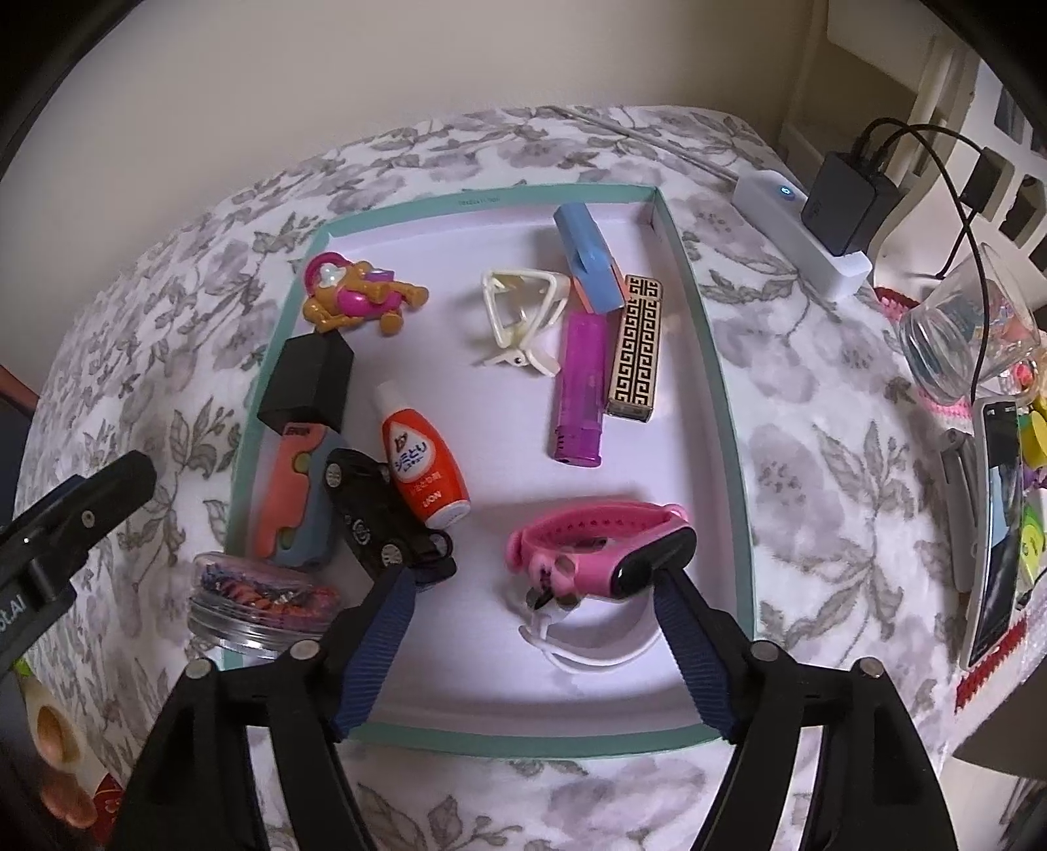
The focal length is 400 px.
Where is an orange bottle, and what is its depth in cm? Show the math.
Position in the image: (426, 472)
Edges: (389, 468), (444, 439)
Apparent size = √((444 − 389)² + (468 − 439)²) = 62 px
Actual size ≈ 2.7 cm
Distance = focal length × actual size / apparent size = 400 × 2.7 / 62 = 17.4 cm
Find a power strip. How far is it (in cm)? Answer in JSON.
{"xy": [801, 239], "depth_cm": 19.4}
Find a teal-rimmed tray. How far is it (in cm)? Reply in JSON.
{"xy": [713, 366], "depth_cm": 16.2}
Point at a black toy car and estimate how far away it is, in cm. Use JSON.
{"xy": [383, 517], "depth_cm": 14.9}
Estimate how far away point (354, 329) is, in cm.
21.6
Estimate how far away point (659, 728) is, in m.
0.136
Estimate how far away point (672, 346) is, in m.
0.194
